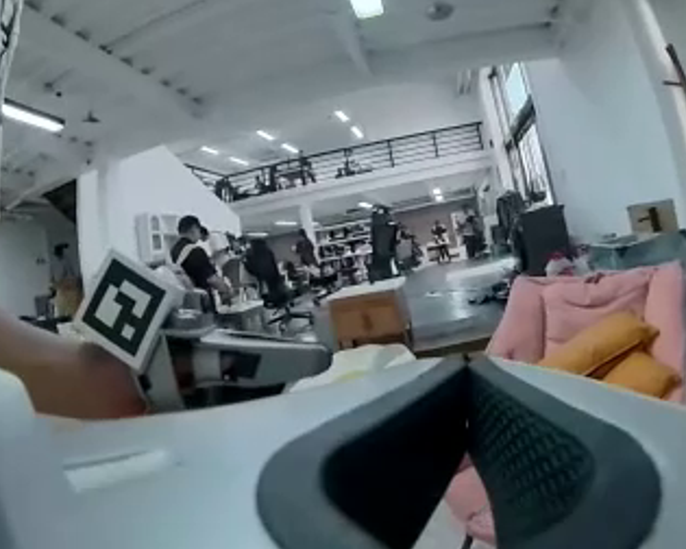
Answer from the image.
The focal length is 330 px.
Q: Going by depth from the camera, is point (595, 105) the nearer one relative to point (632, 88)?
a) Yes b) No
A: b
Q: Tell me how much more distant point (491, 94) is than point (238, 18).
a) 2.13m b) 1.34m c) 0.85m
A: b
Q: Which sits closer to the camera, point (332, 221) or point (290, 14), in this frame?
a) point (332, 221) b) point (290, 14)
A: b
Q: Please report the distance between the lens and point (658, 99).
a) 1.12m b) 2.30m c) 4.71m
A: a
Q: How far is point (632, 88) away from point (595, 105)?
a) 1.02m b) 0.55m
A: b
